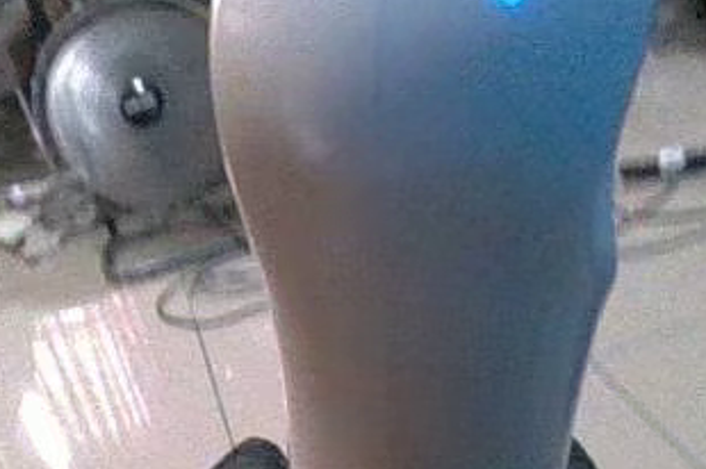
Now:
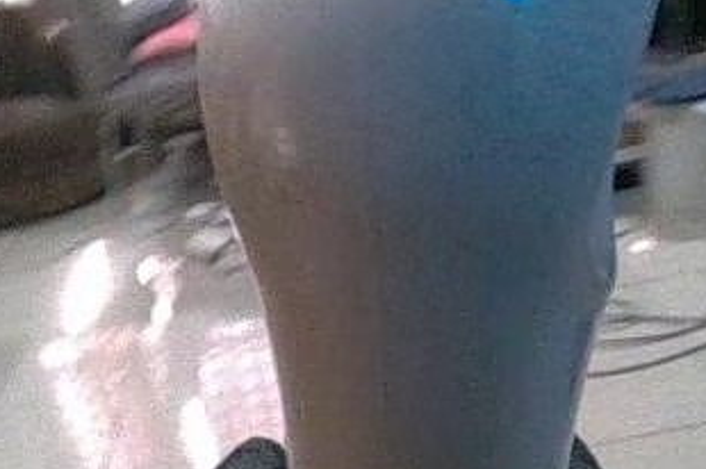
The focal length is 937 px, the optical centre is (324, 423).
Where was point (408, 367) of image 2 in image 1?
moved
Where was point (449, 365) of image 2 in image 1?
moved
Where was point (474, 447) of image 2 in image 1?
on the gripper
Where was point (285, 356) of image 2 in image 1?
on the gripper
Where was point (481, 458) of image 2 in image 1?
on the gripper
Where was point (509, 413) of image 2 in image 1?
on the gripper
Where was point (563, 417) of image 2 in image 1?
on the gripper
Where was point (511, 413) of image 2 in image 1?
on the gripper
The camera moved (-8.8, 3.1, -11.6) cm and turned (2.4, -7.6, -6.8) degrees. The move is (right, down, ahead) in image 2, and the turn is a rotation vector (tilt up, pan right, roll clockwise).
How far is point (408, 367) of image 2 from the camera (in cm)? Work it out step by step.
Match in image 1: it moved, so can't triangulate
Depth ≈ 5.7 cm
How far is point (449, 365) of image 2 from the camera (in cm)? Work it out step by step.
Match in image 1: it moved, so can't triangulate
Depth ≈ 5.7 cm
